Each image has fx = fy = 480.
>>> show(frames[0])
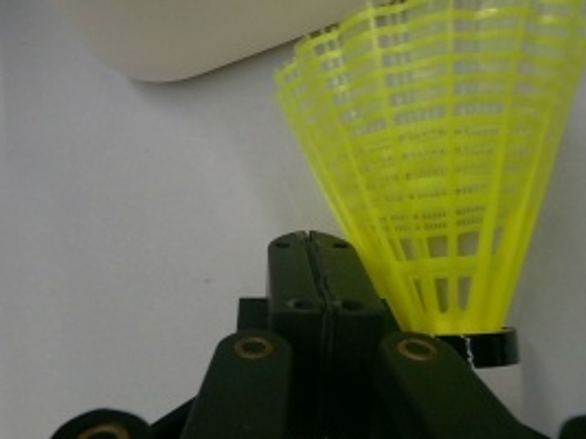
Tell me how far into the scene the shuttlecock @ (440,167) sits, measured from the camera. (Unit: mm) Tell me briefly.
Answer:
Depth: 87 millimeters.
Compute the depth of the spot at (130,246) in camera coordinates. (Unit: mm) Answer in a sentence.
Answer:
It's roughly 137 millimeters from the lens.
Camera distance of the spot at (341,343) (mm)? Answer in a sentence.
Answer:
Its depth is about 74 millimeters.
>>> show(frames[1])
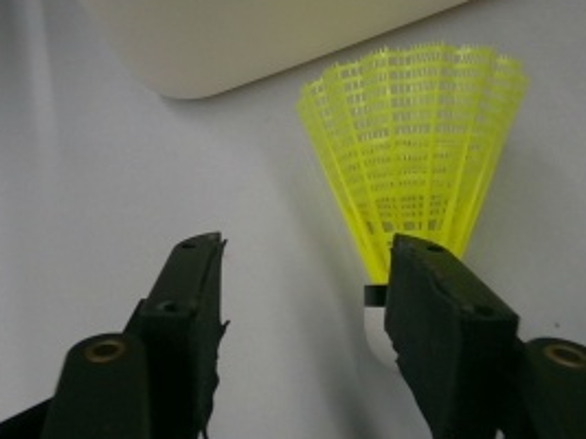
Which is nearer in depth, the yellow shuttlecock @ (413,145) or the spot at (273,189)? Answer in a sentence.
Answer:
The yellow shuttlecock @ (413,145) is closer to the camera.
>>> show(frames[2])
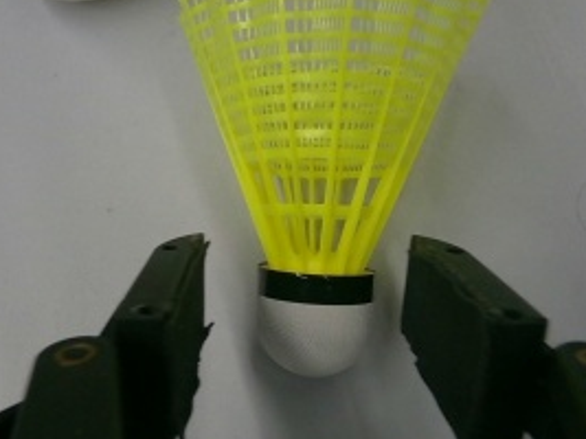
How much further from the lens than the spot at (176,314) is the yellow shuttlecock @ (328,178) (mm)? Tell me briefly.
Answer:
29 millimeters more distance.
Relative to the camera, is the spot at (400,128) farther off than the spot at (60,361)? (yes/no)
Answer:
yes
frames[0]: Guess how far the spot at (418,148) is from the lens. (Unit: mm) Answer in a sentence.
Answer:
The depth is 88 millimeters.
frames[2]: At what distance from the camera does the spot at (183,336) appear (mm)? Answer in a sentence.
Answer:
The spot at (183,336) sits about 74 millimeters away.
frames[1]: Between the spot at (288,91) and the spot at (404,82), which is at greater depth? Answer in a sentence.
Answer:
My answer is the spot at (288,91).
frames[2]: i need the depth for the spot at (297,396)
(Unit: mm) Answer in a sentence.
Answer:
It's about 115 millimeters away.
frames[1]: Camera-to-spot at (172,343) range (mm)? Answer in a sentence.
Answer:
It's roughly 71 millimeters from the lens.
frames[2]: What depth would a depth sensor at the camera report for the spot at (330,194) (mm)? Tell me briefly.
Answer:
Maybe 101 millimeters.
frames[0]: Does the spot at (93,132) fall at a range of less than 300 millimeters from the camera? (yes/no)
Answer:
yes
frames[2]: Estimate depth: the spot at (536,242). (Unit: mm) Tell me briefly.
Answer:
122 millimeters, roughly.
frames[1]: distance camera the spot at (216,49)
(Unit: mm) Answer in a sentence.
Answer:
Its depth is about 168 millimeters.
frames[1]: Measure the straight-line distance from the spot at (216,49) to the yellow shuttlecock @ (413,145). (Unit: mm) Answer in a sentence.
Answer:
The distance is about 81 millimeters.
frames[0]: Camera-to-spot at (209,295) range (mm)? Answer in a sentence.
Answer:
Its depth is about 127 millimeters.
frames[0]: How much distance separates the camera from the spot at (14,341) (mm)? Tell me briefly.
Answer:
Approximately 129 millimeters.
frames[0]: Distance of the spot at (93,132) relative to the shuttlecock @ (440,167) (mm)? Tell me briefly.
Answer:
approx 120 millimeters
